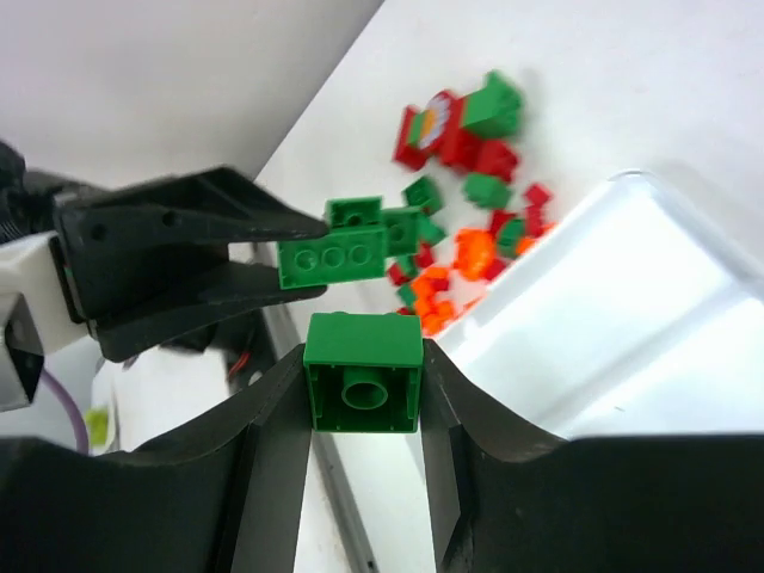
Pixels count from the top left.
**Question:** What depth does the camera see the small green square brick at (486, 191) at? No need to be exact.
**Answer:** Approx. 40 cm.

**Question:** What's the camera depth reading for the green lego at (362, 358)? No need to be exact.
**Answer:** Approx. 12 cm.

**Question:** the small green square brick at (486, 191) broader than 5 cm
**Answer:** No.

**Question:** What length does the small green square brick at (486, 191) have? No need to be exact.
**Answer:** Approx. 4 cm.

